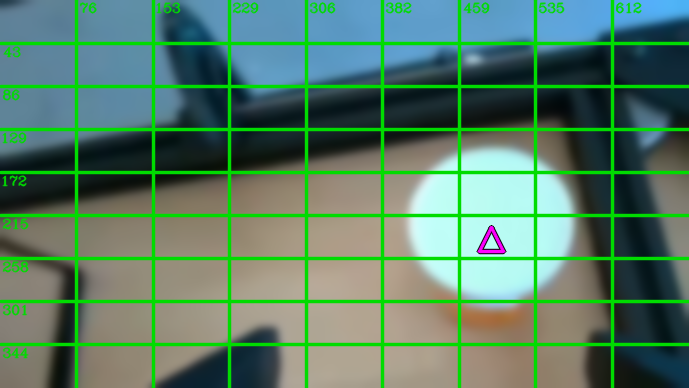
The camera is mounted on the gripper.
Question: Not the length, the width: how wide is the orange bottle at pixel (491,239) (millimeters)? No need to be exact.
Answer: The orange bottle at pixel (491,239): about 45 mm.

